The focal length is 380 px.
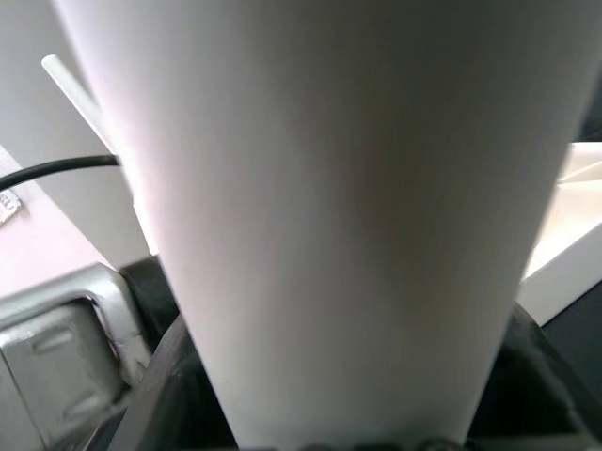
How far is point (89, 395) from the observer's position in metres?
0.115

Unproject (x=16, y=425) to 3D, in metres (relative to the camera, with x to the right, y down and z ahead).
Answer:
(-0.079, 0.057, 0.106)

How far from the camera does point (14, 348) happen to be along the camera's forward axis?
0.106m

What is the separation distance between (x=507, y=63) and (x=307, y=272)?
0.101ft

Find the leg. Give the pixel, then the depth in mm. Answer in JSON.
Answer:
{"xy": [339, 215], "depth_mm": 42}

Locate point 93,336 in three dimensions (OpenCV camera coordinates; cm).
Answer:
(-6.3, 3.5, 11.5)

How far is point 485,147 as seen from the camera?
0.134 ft

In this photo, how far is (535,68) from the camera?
39 mm

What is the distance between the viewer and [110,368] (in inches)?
4.67

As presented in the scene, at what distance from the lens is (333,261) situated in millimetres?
45

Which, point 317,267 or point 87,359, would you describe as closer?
point 317,267

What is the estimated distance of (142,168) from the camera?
47 millimetres

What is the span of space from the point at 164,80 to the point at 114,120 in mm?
12

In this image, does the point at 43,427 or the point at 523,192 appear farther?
the point at 43,427

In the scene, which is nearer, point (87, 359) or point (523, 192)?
point (523, 192)

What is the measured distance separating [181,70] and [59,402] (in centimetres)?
11.5

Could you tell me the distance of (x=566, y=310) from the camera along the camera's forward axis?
0.231 meters

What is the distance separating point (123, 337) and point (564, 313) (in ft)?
0.798
